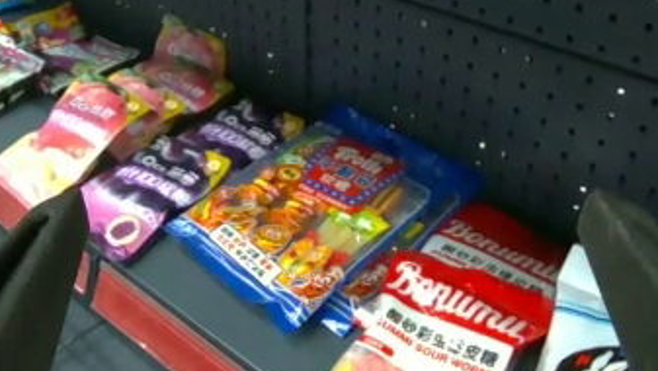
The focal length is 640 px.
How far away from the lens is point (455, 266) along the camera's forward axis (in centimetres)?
54.2

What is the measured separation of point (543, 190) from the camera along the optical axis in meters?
0.598

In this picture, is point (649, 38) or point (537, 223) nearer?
point (649, 38)

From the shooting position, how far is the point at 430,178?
0.613 metres

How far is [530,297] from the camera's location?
0.495m

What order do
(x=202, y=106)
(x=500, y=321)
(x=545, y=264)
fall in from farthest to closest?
(x=202, y=106) → (x=545, y=264) → (x=500, y=321)

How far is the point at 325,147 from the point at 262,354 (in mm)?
224

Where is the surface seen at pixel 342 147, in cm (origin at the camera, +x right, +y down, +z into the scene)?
(1.4, -3.6, 63.8)

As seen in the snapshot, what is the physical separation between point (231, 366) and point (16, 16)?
2.300 ft

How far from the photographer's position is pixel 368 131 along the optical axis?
0.654 meters

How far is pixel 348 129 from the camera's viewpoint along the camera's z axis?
2.175ft

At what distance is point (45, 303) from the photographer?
0.336ft

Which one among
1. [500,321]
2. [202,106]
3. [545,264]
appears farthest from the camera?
[202,106]

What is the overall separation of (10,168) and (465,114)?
0.464m

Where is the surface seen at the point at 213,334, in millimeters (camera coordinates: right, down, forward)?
(-92, 122, 512)

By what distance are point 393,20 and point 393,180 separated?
0.146m

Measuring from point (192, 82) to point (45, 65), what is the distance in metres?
0.182

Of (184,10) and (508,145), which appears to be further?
(184,10)

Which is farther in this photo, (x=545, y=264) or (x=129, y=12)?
(x=129, y=12)

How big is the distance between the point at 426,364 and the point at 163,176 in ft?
1.058

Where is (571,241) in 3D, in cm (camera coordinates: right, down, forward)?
(22.1, 5.2, 60.3)

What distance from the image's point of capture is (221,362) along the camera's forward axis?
49.8 cm

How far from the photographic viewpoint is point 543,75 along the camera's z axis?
0.543 metres
